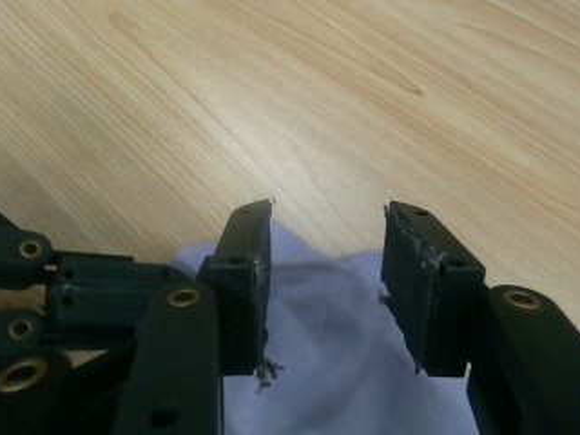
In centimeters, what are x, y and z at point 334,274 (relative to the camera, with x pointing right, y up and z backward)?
(1.5, -2.0, -13.6)

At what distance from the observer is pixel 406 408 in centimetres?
11.9

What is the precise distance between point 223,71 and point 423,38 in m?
0.10

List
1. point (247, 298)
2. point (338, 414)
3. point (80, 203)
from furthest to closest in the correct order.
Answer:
point (80, 203)
point (338, 414)
point (247, 298)

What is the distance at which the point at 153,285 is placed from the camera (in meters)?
0.09

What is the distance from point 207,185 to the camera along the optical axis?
0.519 ft

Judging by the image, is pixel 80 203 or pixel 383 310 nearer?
pixel 383 310

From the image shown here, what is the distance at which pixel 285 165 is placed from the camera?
0.529 ft

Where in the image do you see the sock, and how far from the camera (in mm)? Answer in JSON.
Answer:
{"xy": [332, 354], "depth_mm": 127}

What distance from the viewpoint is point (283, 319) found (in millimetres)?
133

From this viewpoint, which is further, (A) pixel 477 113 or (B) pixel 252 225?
(A) pixel 477 113

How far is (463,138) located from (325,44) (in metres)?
0.08

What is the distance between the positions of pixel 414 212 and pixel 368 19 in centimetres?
13.7

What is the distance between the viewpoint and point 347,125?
0.552 feet

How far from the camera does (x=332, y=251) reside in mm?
148

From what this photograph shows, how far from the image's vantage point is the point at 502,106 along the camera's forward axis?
6.77 inches

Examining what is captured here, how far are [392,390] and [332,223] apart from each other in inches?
2.42

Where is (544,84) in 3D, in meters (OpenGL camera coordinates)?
(0.115, 0.060, -0.176)
